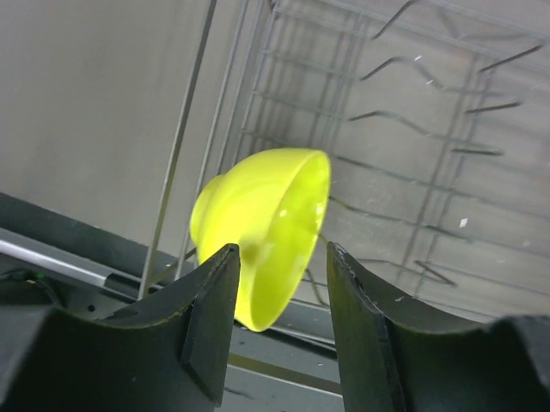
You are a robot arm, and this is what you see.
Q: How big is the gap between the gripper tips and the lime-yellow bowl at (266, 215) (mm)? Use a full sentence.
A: The lime-yellow bowl is located 17 mm from the end effector's fingertips.
